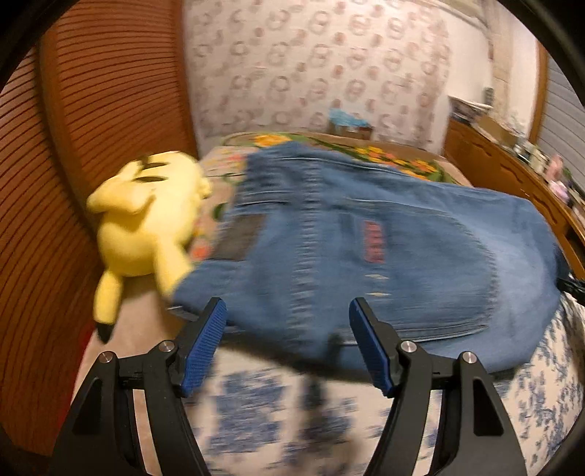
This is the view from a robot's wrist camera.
**Question:** What's the depth of the spot at (x=320, y=113) in this frame?
**Answer:** Roughly 162.7 cm.

**Question:** For this image, is the camera closer to the spot at (x=286, y=219) or not, when compared with the spot at (x=347, y=345)? True or false?
**Answer:** false

**Question:** Need the farther of the spot at (x=159, y=367) and the spot at (x=263, y=222) from the camera.
**Answer:** The spot at (x=263, y=222), it's more distant.

**Question:** Camera-wise, the spot at (x=112, y=225) or the spot at (x=267, y=121), which is closer?
**Answer:** The spot at (x=112, y=225) is the nearer one.

**Question:** Give me the direct distance from the spot at (x=267, y=121) to the spot at (x=159, y=367).
**Answer:** I'd say 196.0 cm.

**Question:** Please compute the straight-line distance between the spot at (x=347, y=345) and the spot at (x=286, y=219).
**Answer:** About 13.2 cm.

**Question:** What's the spatial distance between the spot at (x=320, y=113) and the spot at (x=263, y=222)?
**Answer:** Around 179.6 cm, point to point.

